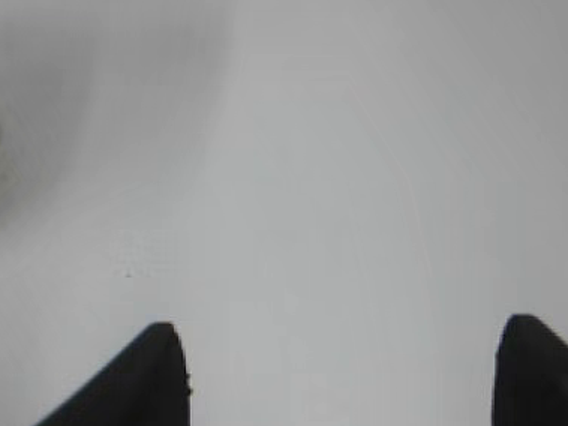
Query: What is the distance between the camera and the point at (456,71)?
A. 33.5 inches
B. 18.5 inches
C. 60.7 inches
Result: B. 18.5 inches
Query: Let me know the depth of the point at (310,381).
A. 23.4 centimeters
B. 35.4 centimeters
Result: B. 35.4 centimeters
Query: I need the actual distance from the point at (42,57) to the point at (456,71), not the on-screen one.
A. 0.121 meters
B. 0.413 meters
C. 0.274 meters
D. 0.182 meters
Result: C. 0.274 meters
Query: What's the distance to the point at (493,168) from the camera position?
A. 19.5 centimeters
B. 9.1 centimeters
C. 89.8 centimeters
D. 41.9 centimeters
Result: D. 41.9 centimeters
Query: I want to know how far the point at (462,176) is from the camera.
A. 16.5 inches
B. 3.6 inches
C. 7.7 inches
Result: A. 16.5 inches
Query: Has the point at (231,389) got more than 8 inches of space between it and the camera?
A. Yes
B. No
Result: A. Yes
